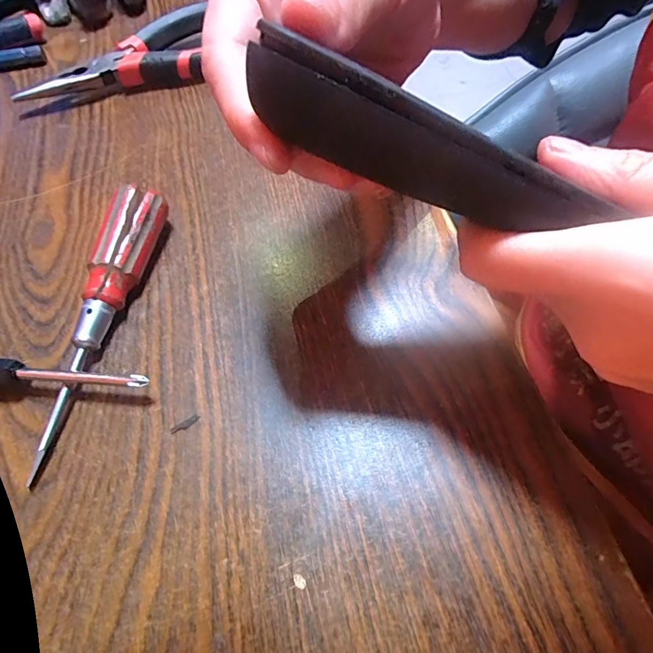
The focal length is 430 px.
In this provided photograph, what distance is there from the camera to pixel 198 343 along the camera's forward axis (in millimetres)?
200

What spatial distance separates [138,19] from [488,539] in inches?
16.56

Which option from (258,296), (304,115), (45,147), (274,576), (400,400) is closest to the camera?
(304,115)

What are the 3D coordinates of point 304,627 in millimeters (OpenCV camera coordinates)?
(-7, 102, 146)

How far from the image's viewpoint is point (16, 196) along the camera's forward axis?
9.83 inches

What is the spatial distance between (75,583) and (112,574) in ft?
0.04

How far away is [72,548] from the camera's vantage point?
16.1 centimetres

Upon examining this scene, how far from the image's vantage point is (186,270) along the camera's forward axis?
8.70 inches

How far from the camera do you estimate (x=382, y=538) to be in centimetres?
15.9

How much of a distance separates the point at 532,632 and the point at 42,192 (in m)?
0.31

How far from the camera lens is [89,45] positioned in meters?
0.32

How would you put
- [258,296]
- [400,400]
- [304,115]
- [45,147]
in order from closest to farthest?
[304,115]
[400,400]
[258,296]
[45,147]

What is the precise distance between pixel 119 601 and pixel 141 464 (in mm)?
47

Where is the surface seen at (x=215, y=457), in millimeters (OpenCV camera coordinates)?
(-45, 53, 175)

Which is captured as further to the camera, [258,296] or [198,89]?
[198,89]

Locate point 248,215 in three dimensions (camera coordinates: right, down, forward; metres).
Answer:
(-0.043, -0.061, 0.237)

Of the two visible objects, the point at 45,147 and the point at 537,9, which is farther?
the point at 45,147

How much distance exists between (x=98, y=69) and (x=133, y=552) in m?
0.29

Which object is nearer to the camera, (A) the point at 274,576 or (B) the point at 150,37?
(A) the point at 274,576

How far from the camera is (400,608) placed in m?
0.15

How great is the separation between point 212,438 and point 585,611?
14.8 cm

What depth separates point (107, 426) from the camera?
0.599 ft

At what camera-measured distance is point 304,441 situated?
6.95 inches
